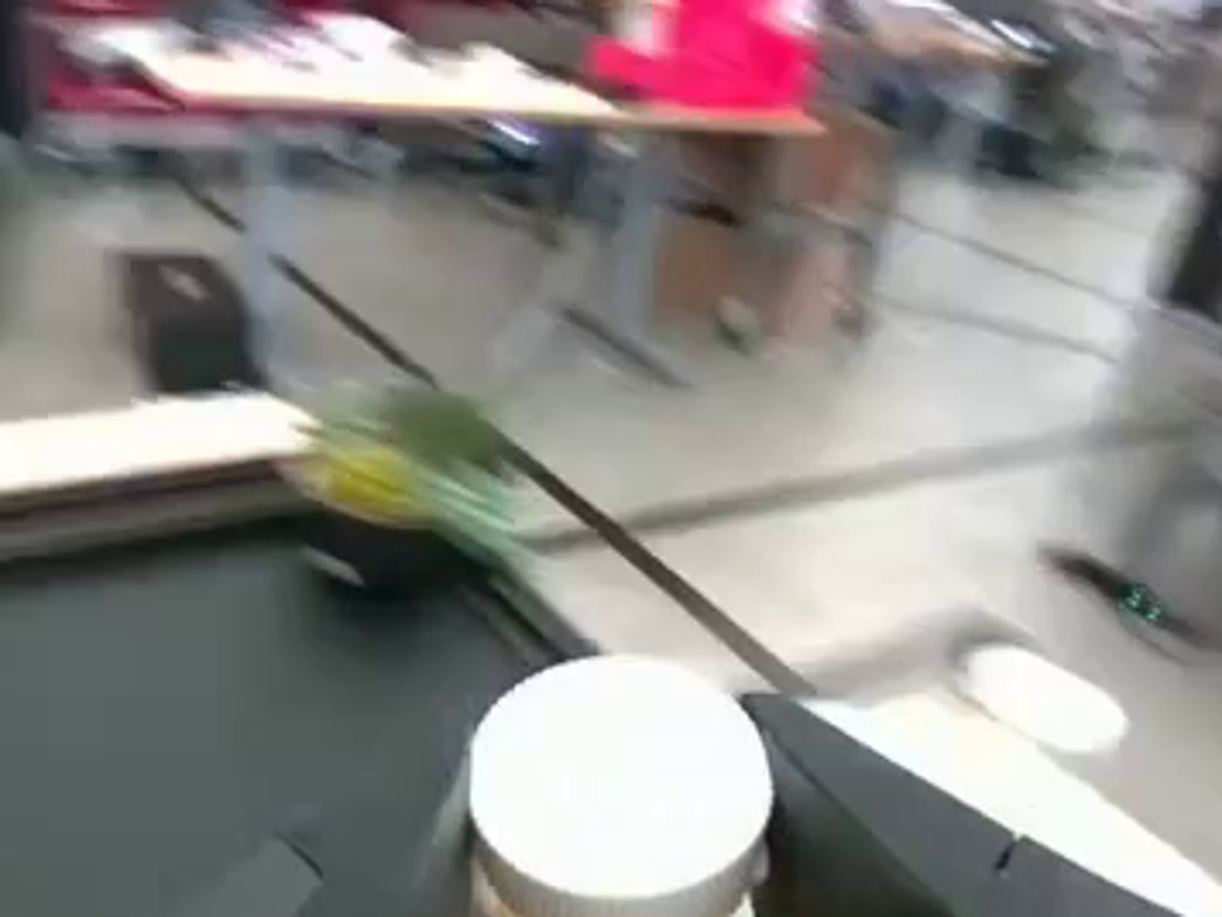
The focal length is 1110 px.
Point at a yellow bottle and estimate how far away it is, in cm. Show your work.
Position in the image: (619, 764)
Opposite edges: (496, 908), (736, 908)
Size in pixels = 736 − 496 = 240 px
True size ≈ 1.9 cm
Depth = focal length × true size / size in pixels = 1110 × 1.9 / 240 = 8.8 cm
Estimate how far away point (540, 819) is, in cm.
8.9
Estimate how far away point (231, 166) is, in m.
4.178
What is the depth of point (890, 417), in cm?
327.6
